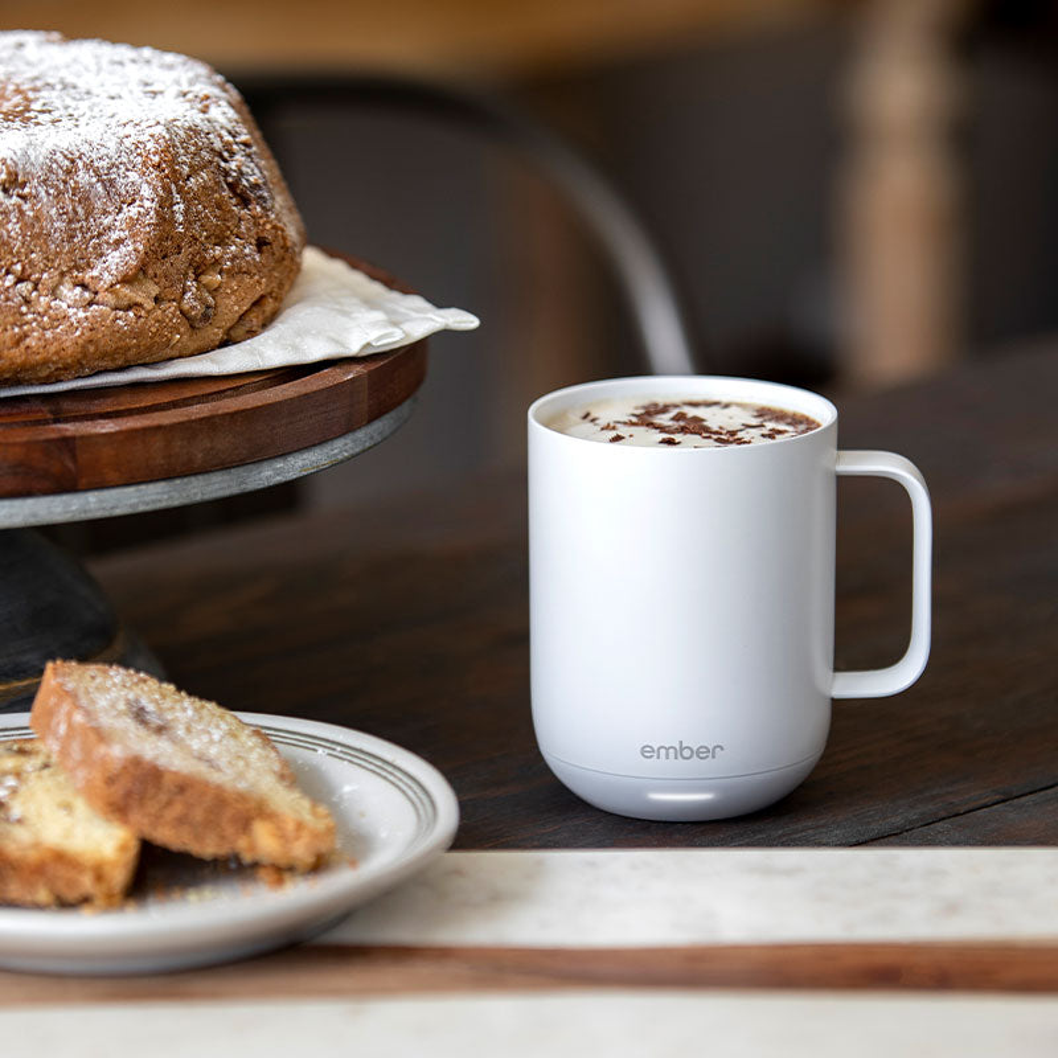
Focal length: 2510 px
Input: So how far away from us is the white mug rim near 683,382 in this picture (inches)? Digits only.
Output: 27.0
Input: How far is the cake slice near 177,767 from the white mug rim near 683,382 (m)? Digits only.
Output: 0.185
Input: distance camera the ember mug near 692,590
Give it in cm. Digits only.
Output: 63.6
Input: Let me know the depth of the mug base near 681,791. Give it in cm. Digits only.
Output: 65.6
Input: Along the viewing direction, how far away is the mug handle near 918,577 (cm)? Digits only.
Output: 67.0
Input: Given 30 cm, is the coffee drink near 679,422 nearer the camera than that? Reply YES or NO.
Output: NO
